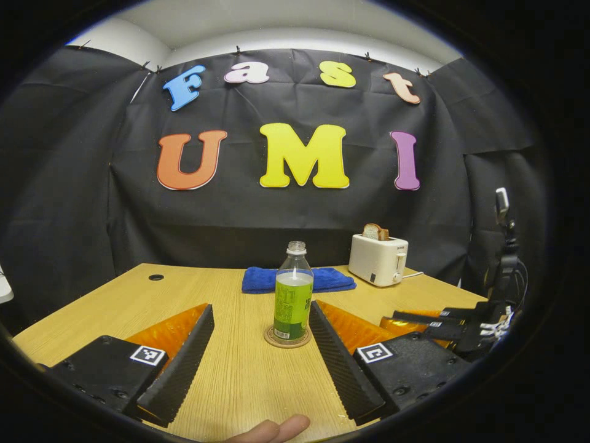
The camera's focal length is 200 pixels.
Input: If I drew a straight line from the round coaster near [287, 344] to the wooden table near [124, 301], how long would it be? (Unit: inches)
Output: I'd say 14.8 in.
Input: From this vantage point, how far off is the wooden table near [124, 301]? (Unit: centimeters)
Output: Its depth is about 28.4 cm.
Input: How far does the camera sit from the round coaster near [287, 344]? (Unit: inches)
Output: Close to 10.0 in.
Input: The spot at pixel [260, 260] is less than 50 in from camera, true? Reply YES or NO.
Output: YES.
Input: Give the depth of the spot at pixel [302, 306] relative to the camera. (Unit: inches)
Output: Close to 10.6 in.
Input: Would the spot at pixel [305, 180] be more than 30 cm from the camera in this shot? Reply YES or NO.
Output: YES.
